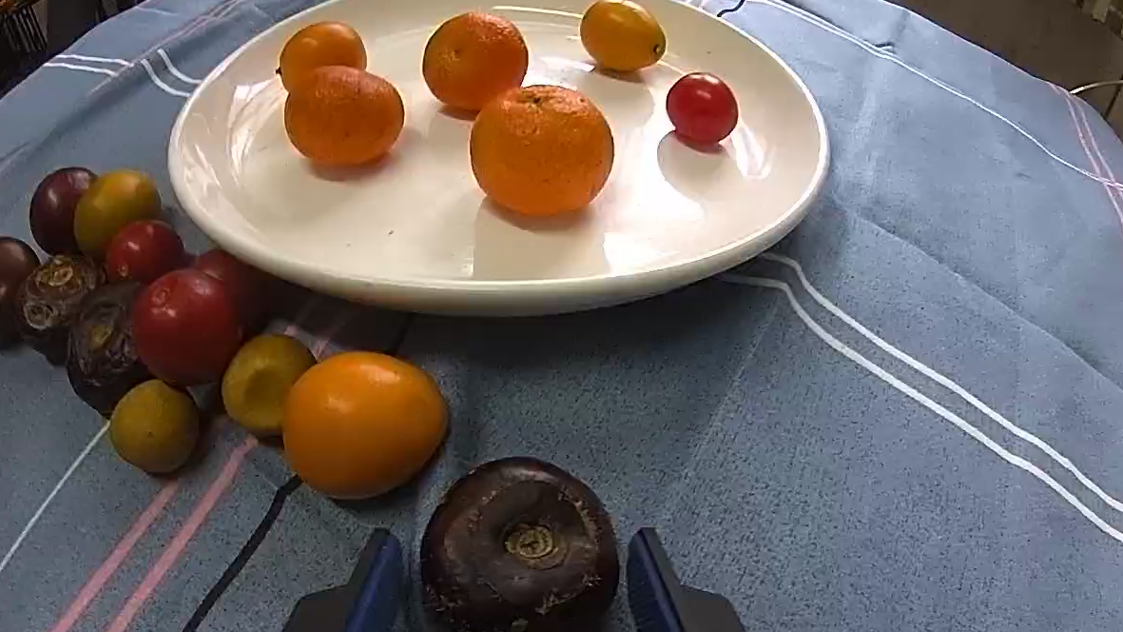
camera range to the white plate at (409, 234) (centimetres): 18.4
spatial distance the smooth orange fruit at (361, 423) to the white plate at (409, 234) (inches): 3.3
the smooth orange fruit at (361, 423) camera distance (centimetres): 12.3
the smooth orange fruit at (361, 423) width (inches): 1.5
